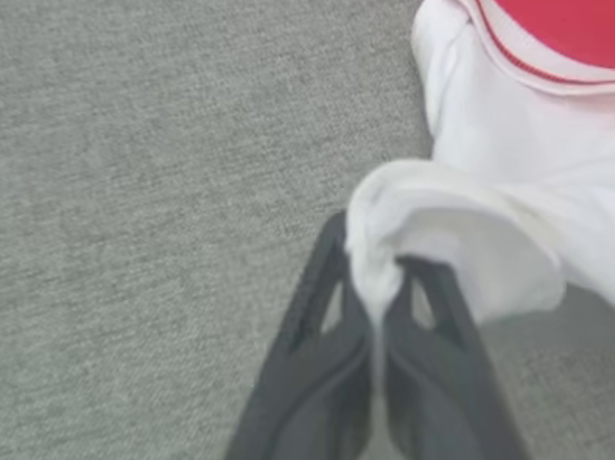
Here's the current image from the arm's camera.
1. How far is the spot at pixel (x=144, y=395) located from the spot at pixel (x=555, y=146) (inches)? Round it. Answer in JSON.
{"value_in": 4}
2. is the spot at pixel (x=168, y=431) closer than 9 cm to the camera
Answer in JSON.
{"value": false}
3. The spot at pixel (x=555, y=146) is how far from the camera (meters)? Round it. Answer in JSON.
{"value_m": 0.17}
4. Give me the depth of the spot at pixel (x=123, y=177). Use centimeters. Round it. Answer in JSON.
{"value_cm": 18}
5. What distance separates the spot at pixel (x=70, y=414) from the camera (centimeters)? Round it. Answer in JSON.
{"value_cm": 15}
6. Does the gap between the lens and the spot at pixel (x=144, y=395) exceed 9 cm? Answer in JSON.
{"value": true}
